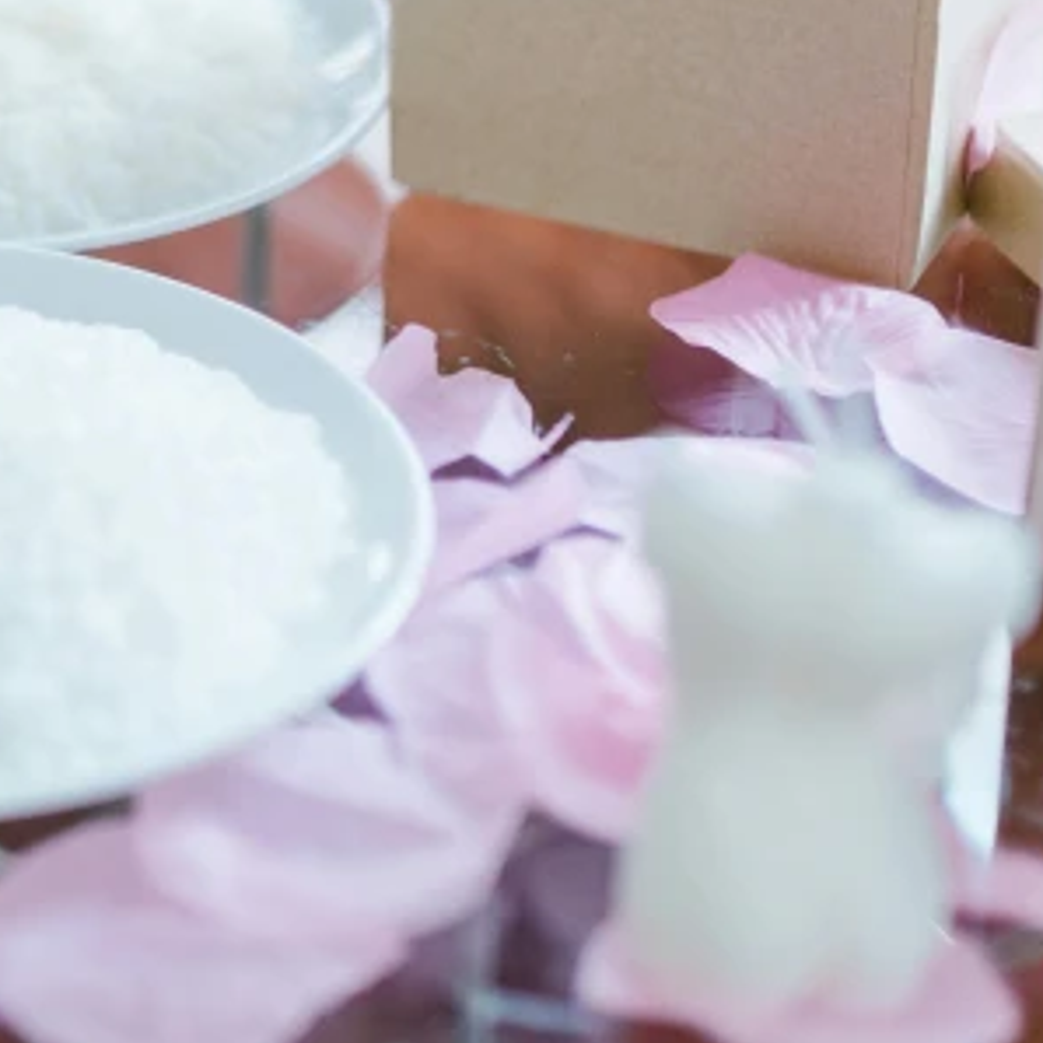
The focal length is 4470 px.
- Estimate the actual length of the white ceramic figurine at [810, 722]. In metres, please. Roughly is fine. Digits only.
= 0.09
